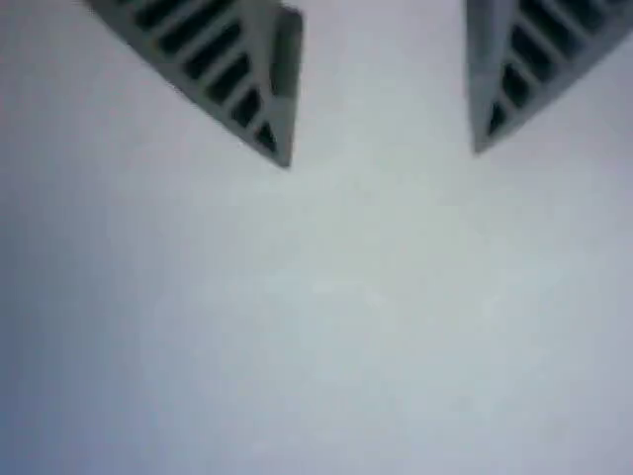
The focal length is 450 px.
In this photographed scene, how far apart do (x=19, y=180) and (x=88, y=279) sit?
5.3cm

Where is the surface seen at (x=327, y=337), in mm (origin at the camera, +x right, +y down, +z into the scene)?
(4, 38, 168)

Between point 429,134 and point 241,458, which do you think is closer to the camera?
point 241,458

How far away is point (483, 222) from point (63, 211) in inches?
6.80

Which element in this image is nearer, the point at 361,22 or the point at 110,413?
the point at 110,413

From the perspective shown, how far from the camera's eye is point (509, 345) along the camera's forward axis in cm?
17.4

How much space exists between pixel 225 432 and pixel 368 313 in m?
0.067

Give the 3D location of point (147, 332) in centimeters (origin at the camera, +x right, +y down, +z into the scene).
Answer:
(-6.1, 3.5, 16.3)

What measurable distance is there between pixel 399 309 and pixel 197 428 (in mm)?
85

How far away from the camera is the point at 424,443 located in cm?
15.7

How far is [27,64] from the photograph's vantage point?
20.1cm

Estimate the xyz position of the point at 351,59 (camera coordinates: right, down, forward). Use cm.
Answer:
(1.7, -8.7, 22.0)

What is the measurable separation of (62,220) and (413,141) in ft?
0.499

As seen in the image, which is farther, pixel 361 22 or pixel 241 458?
pixel 361 22

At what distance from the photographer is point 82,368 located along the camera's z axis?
15.7cm

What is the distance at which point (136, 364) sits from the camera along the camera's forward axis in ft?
0.520

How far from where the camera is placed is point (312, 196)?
0.622 ft

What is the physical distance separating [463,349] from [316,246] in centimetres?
6.9

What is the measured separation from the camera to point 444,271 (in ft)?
0.601

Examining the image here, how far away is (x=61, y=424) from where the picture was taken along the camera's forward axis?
5.91 inches

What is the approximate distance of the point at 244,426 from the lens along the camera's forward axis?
0.505ft
